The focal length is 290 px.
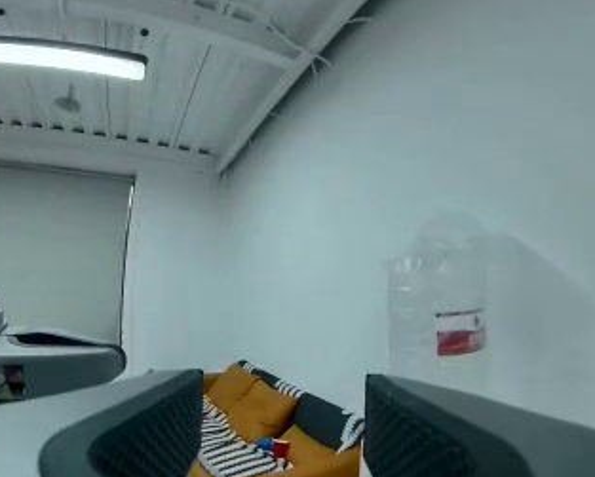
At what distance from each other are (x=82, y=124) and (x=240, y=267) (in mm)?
2121

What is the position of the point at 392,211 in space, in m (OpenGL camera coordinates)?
(0.384, 0.107, -1.124)

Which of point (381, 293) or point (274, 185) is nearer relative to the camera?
point (381, 293)

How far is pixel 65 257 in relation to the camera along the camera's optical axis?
7.851ft

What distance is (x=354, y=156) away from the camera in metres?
1.35

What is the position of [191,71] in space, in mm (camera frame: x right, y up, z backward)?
(-765, 1222, -1819)

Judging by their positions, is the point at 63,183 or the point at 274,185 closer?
the point at 274,185

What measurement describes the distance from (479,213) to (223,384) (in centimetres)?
201.2

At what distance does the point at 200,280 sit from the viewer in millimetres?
2819

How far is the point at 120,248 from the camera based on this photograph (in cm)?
269.2

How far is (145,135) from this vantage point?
2609 mm

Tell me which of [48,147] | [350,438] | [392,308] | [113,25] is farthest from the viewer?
[48,147]

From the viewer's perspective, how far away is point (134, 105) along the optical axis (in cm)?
211.8

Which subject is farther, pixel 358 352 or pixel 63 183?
pixel 63 183

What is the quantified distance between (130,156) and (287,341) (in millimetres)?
2481

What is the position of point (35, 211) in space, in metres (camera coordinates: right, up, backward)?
(-2.700, 0.269, -2.288)

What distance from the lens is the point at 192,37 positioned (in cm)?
134.0

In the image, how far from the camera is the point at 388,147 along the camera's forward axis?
116.1 centimetres

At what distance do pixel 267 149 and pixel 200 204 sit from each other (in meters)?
1.16

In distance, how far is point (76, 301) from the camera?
2.38 meters

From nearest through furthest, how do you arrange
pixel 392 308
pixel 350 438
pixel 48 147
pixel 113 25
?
pixel 392 308 < pixel 350 438 < pixel 113 25 < pixel 48 147

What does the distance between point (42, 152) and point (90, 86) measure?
43.87 inches

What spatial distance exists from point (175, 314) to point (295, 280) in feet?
5.18
